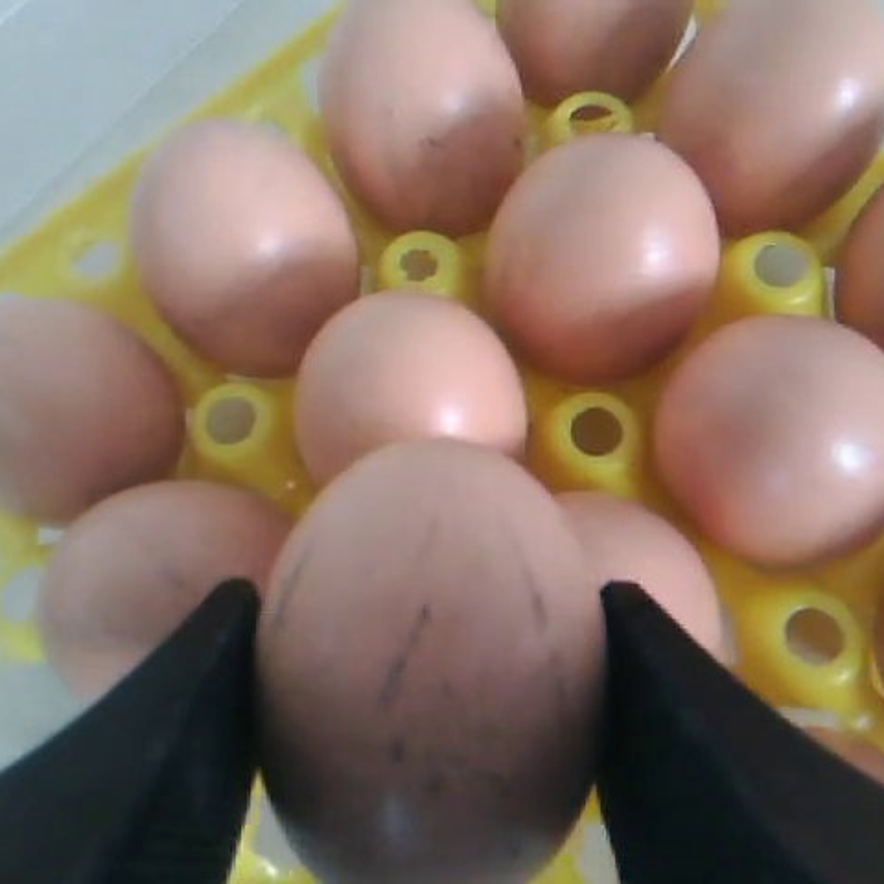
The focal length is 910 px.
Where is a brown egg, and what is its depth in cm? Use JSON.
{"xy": [430, 636], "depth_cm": 9.1}
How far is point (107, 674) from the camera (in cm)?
14.1
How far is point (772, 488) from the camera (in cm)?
14.0
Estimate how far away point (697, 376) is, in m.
0.149
